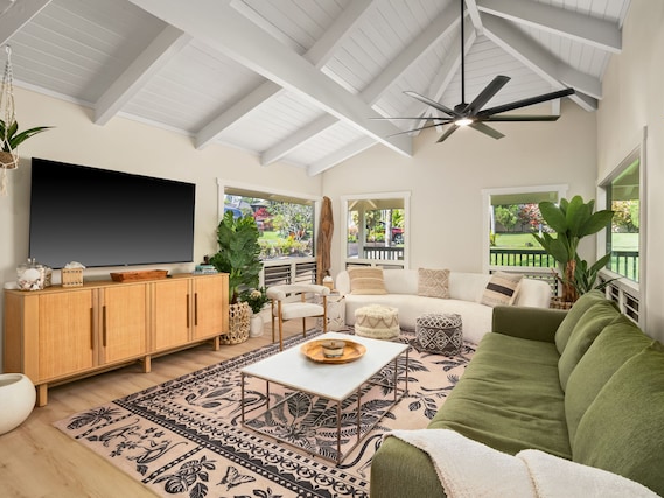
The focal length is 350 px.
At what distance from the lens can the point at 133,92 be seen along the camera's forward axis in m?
3.12

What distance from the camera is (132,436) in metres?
2.27

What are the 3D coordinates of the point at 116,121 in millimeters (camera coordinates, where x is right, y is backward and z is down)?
(-2195, -3564, -1294)

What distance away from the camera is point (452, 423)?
1.48m

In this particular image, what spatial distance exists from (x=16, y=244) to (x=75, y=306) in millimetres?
739

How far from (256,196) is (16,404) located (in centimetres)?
371

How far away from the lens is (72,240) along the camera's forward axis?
3.13 meters

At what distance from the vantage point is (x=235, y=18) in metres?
2.61

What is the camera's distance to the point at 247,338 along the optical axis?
451cm

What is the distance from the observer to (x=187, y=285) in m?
3.71

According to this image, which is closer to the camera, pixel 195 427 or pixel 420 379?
pixel 195 427

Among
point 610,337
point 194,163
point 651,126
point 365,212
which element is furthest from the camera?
point 365,212

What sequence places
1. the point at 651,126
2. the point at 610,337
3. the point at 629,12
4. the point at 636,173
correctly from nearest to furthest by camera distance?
the point at 610,337
the point at 651,126
the point at 629,12
the point at 636,173

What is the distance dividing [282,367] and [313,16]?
9.57ft

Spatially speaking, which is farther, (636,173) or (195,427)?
(636,173)

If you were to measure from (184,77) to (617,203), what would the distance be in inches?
179

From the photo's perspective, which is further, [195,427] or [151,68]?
[151,68]

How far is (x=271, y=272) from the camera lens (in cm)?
563

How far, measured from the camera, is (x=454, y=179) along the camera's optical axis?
540 centimetres

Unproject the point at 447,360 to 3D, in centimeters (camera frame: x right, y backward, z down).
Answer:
(122, -368, 118)

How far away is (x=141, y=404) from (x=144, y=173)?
2.38 m

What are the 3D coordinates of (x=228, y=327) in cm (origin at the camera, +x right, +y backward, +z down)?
(-123, -416, 93)

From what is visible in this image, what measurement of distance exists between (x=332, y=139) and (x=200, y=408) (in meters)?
4.31
